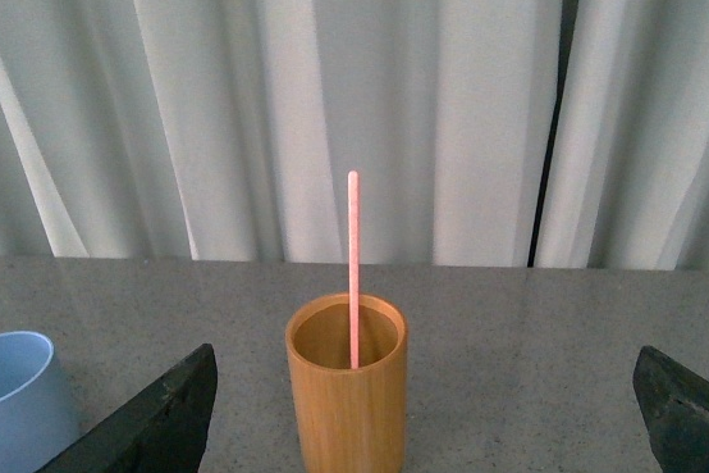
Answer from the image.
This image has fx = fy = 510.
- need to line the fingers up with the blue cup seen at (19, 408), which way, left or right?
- left
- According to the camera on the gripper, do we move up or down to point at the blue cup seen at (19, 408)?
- Down, in its own frame.
